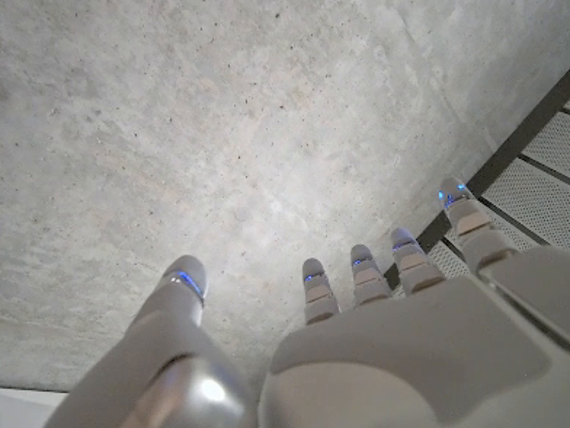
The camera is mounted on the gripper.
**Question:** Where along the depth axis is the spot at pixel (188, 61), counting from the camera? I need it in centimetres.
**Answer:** 68.6 cm.

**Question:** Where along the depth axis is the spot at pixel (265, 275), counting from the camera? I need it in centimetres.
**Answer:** 105.9 cm.

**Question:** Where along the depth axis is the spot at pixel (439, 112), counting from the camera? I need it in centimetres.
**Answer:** 100.2 cm.

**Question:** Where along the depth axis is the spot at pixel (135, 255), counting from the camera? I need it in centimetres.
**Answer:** 85.1 cm.

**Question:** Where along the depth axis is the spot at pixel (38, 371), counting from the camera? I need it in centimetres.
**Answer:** 92.0 cm.

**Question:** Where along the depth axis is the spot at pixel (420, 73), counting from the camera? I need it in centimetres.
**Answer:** 90.7 cm.

